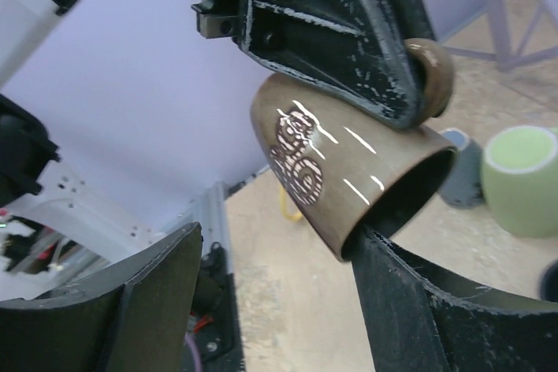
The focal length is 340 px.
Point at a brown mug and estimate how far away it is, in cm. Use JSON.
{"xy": [362, 171], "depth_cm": 11.8}
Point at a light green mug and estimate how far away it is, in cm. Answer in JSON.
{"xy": [531, 176], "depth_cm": 29.8}
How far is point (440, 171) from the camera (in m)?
0.148
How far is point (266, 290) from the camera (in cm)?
53.5
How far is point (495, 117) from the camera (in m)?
0.463
